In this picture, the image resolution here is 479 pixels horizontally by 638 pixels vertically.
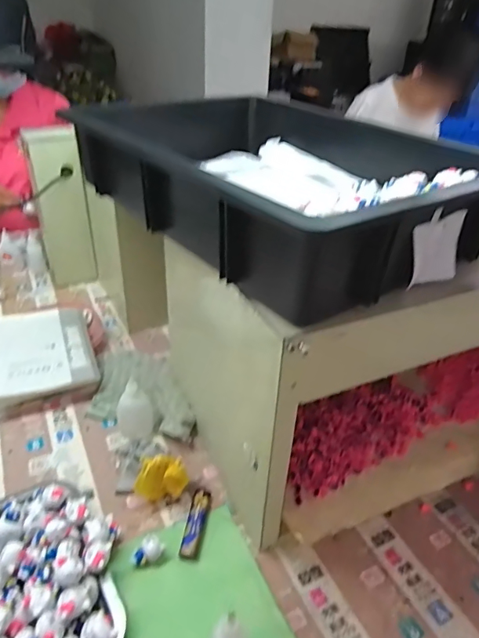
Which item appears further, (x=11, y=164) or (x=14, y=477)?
(x=11, y=164)

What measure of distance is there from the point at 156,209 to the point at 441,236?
0.260 metres

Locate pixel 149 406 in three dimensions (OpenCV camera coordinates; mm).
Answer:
(-121, 117, 625)

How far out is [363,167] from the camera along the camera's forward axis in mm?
801

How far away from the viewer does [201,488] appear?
551mm

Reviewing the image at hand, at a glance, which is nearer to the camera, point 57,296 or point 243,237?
point 243,237

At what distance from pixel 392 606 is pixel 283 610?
108mm

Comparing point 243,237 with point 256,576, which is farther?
point 256,576

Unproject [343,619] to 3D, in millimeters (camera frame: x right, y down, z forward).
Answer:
(100, 287, 441)

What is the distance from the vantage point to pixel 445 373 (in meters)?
0.734

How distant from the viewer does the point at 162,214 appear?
1.502 feet

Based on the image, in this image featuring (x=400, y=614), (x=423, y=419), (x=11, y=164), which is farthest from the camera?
(x=11, y=164)

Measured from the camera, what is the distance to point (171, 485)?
550mm

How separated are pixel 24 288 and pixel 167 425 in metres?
0.529

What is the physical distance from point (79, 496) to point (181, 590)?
14.8 centimetres

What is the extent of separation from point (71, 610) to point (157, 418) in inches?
10.20

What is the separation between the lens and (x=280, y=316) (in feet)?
1.162

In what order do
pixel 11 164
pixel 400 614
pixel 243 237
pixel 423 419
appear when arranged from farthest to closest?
1. pixel 11 164
2. pixel 423 419
3. pixel 400 614
4. pixel 243 237

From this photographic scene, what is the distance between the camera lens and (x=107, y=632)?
1.291 feet

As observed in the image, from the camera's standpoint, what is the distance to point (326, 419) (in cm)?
61.8

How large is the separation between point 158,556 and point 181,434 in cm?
14.9

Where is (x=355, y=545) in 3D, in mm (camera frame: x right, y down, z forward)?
(127, 247, 505)

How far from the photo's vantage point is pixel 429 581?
47.3 centimetres
